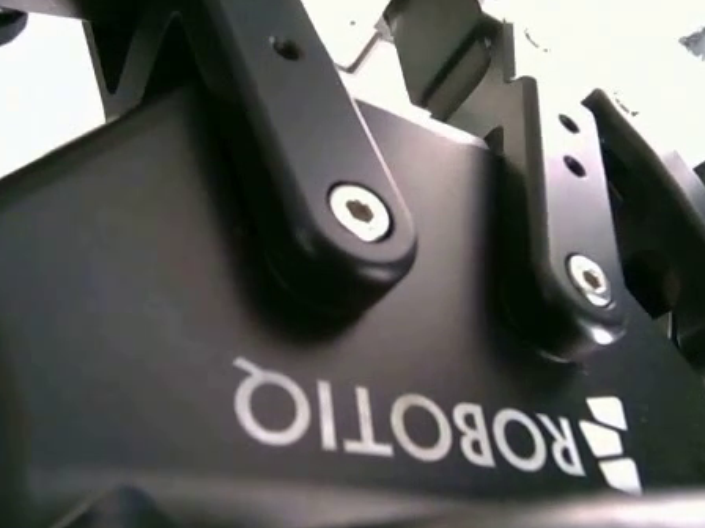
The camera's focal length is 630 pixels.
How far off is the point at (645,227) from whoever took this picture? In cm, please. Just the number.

12.8

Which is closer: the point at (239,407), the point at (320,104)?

point at (239,407)

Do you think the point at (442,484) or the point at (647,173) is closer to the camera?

point at (442,484)

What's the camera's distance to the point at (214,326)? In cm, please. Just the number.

6.6

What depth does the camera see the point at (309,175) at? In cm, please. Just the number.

7.4

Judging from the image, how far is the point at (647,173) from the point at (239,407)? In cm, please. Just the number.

10.4

